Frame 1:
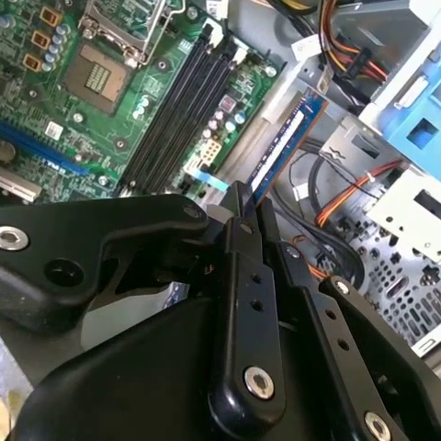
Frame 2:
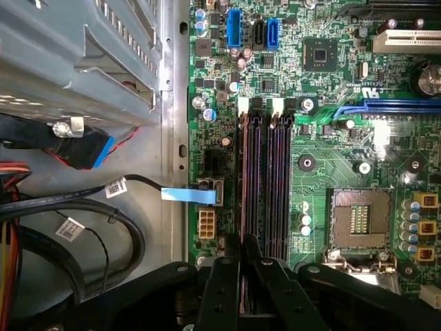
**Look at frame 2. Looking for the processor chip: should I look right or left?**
right

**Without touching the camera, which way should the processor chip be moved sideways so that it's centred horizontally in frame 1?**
right

